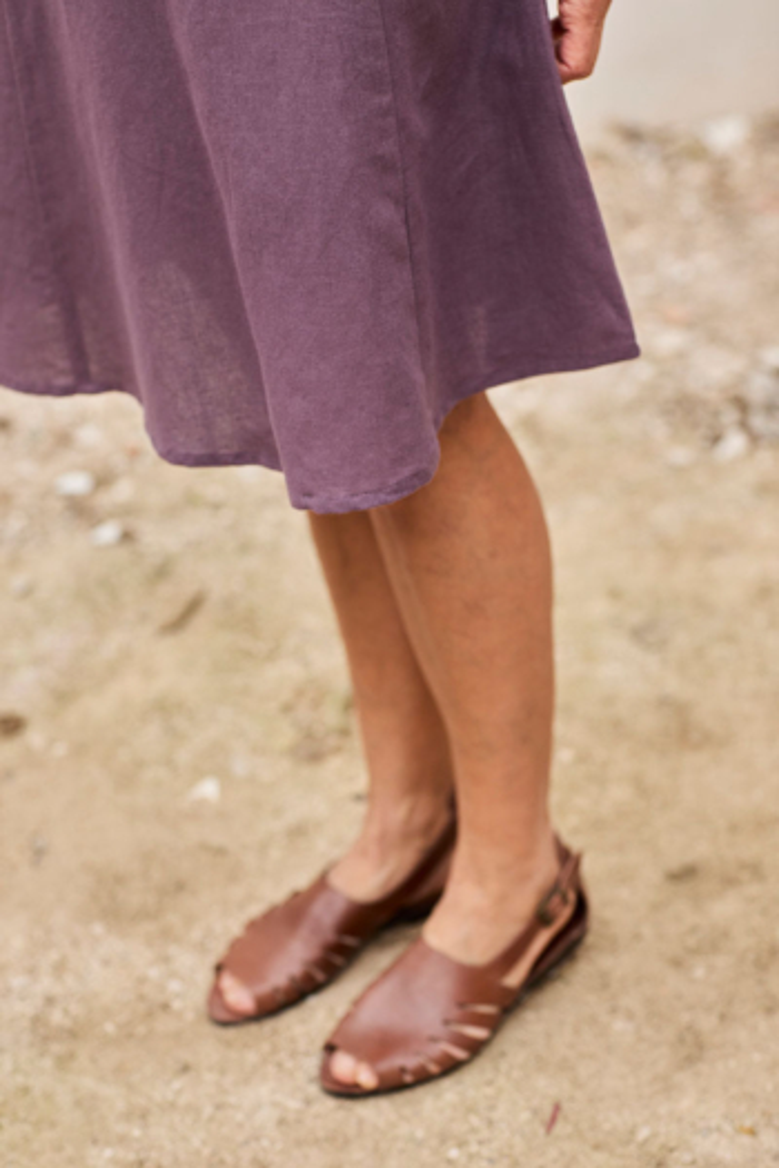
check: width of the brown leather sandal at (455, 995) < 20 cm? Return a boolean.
true

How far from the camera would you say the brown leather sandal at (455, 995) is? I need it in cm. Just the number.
121

